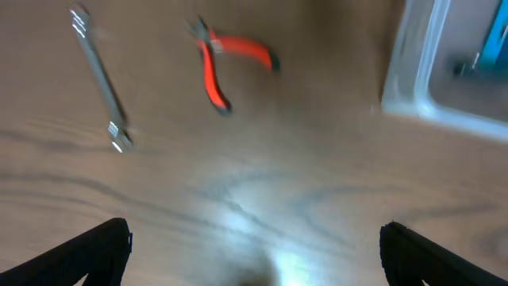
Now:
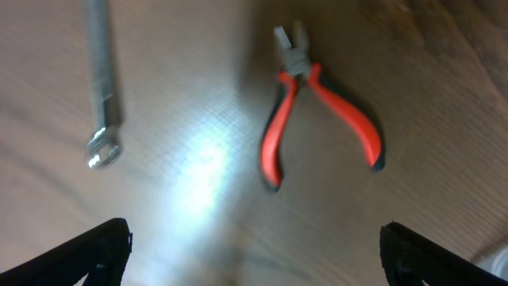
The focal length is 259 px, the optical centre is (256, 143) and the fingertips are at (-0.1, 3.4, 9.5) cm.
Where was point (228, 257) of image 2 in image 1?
[227, 186]
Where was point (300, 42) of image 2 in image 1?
[198, 23]
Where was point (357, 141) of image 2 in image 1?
[256, 61]
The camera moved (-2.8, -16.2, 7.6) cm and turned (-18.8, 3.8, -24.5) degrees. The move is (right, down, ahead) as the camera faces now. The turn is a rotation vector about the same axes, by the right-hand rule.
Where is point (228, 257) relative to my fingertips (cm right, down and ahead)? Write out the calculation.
Match in image 1: (227, 186)
Lens distortion: small
Corrected for the turn = (227, 186) rotated by (18.8, -3.8, 24.5) degrees = (212, 83)
Parallax in y = 83 − 257 = -174 px
Pixels from centre = 83 − 143 = -60 px
Depth = (focal length × move down − pixels from centre × move ahead) ÷ parallax = (259 × (-16.2) − (-60) × 7.6) ÷ (-174) = (-4195.8 − (-456)) ÷ (-174) = -3739.8 ÷ (-174) = 21.5 cm
Right of the camera = (x − centre x) × depth ÷ focal length = (228 − 256) × 21.5 ÷ 259 = -2.3 cm
Down from the camera = (y − centre y) × depth ÷ focal length = (257 − 143) × 21.5 ÷ 259 = 9.5 cm
From the fingertips = (right, down, depth) − fingertips = (-2.3, 9.5, 21.5) − (-0.1, 3.4, 9.5) = (-2.2, 6.1, 12.0) cm
Between the fingers? no
